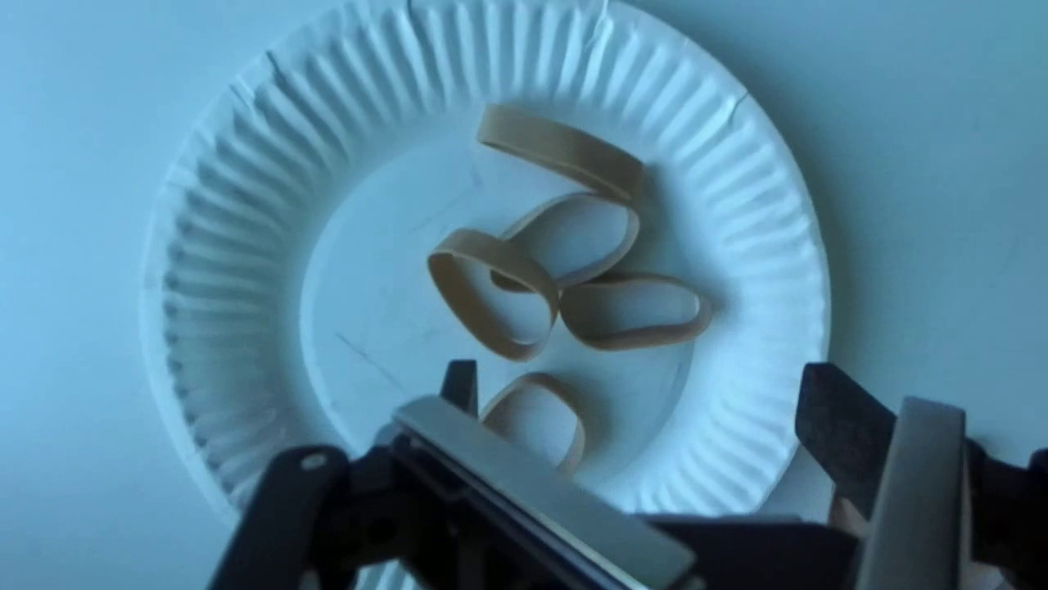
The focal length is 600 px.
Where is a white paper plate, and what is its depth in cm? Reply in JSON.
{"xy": [332, 170], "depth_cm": 20.2}
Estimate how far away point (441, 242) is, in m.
0.204
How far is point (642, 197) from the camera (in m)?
0.211
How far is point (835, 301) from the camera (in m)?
0.228
